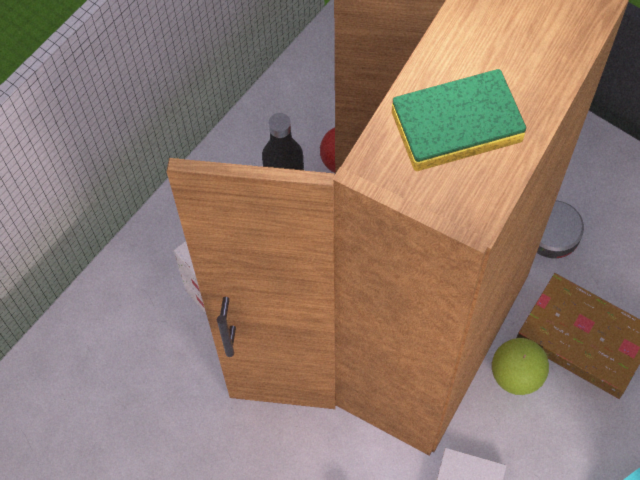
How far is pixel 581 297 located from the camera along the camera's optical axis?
1.709 metres

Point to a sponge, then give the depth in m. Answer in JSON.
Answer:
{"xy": [458, 119], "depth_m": 1.056}

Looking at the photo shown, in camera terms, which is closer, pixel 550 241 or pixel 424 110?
pixel 424 110

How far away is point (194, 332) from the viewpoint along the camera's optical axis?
1729mm

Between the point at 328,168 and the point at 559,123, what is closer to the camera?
the point at 559,123

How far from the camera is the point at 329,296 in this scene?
129.3 centimetres

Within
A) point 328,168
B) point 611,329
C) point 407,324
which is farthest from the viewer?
point 328,168

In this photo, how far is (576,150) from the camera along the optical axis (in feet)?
6.069

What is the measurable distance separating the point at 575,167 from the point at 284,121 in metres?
0.504

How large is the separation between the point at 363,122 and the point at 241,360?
348 mm

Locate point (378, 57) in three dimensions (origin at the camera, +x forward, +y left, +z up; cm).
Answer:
(139.2, -6.9, 21.7)

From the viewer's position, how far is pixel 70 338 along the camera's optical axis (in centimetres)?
172.8

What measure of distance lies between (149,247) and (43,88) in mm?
335

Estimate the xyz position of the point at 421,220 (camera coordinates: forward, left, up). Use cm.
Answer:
(104.1, -9.0, 1.7)

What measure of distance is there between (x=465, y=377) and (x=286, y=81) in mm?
637

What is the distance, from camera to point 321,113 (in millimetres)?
1886

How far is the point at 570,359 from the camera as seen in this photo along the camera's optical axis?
1.669 metres

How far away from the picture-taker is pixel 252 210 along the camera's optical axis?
1120mm
